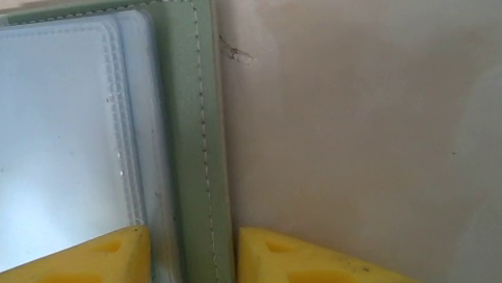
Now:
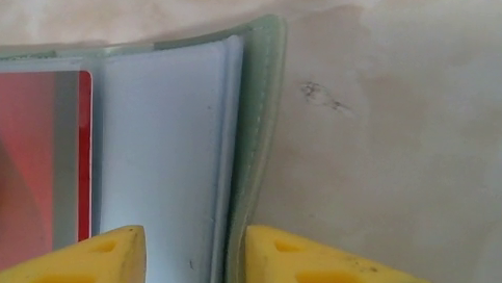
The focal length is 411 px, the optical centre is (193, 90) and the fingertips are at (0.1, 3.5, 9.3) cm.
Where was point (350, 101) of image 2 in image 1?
[251, 43]
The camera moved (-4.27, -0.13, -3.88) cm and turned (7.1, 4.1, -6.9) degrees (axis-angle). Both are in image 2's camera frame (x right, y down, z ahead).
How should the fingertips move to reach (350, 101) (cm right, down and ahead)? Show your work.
Same point in image 1: (251, 43)
Lens distortion: small
Corrected for the turn = (251, 43) rotated by (-7.1, -4.1, 6.9) degrees = (223, 100)
Shift in x = 223 - 350 = -127 px
Pixels from centre = 223 - 193 = 30 px
Depth = (focal length * move right - pixels from centre * move ahead) / shift = (411 * (-4.27) - 30 * (-3.88)) / (-127) = (-1754.97 - (-116.4)) / (-127) = -1638.57 / (-127) = 12.9 cm
Right of the camera = (x - centre x) * depth / focal length = (350 - 193) * 12.9 / 411 = 4.9 cm
Down from the camera = (y - centre y) * depth / focal length = (101 - 90) * 12.9 / 411 = 0.3 cm
Offset = (right, down, depth) - fingertips = (4.9, 0.3, 12.9) - (0.1, 3.5, 9.3) = (4.8, -3.2, 3.6) cm
If I closed now, would that point be between the fingertips? no
